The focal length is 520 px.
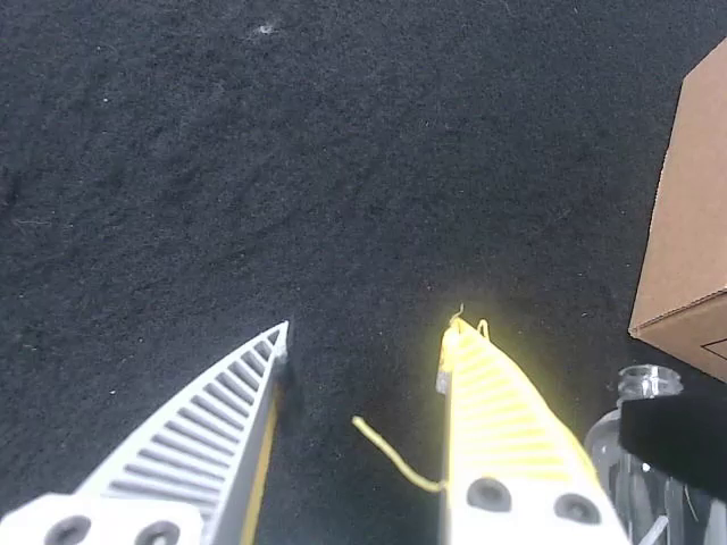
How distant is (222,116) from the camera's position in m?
0.215

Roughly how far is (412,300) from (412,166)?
61 mm

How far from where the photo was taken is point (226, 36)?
0.232 m

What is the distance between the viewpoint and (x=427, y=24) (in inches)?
10.11

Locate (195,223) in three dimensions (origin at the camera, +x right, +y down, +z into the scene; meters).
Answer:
(-0.058, -0.016, 0.195)

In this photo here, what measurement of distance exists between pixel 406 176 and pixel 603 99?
0.382 feet

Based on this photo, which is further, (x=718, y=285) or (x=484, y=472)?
(x=718, y=285)

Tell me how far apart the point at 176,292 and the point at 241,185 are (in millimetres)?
50

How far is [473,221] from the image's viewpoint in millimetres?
215

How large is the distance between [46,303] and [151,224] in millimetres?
44

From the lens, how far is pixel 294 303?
0.618ft

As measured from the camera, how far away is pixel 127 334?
176 millimetres

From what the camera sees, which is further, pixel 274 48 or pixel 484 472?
pixel 274 48

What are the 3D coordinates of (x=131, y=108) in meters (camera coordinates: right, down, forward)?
(-0.089, -0.064, 0.210)

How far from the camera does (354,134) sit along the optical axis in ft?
0.731

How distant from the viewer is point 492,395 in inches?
3.99

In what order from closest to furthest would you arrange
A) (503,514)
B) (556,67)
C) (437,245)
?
(503,514) < (437,245) < (556,67)

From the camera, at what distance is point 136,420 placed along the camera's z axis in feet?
0.544

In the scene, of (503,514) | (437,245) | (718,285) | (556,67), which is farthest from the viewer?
(556,67)

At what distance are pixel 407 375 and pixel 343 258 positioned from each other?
0.050 m

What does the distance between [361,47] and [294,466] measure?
0.610 feet

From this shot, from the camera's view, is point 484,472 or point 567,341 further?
point 567,341

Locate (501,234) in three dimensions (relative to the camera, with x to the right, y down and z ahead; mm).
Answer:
(63, -13, 214)
